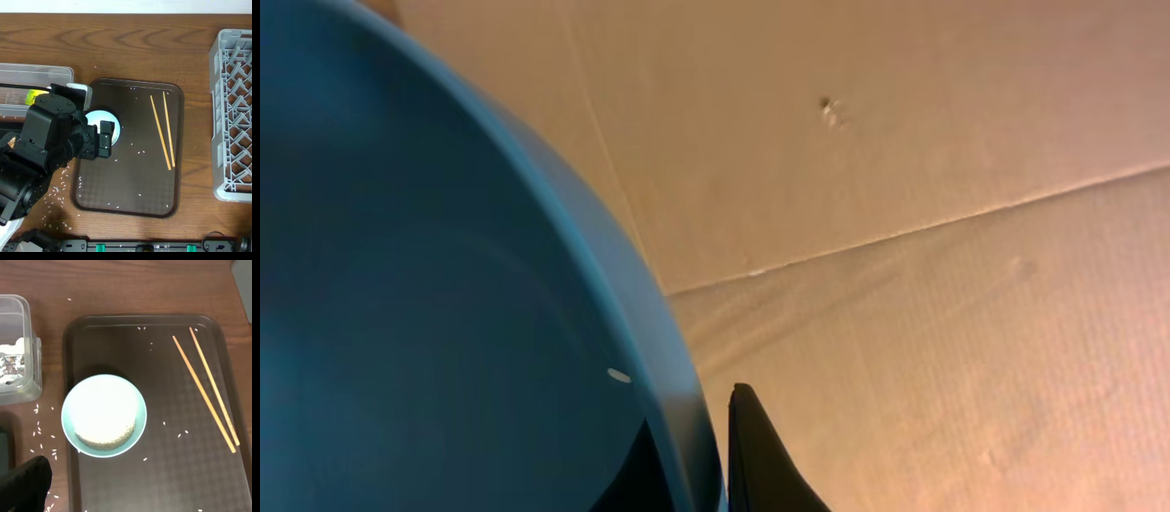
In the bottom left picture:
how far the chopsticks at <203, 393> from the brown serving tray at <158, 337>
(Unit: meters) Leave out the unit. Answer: 0.137
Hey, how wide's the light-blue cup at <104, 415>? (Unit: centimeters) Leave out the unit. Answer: 12.0
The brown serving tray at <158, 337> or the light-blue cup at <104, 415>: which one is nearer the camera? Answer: light-blue cup
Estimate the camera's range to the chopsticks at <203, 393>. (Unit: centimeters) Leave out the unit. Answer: 41.8
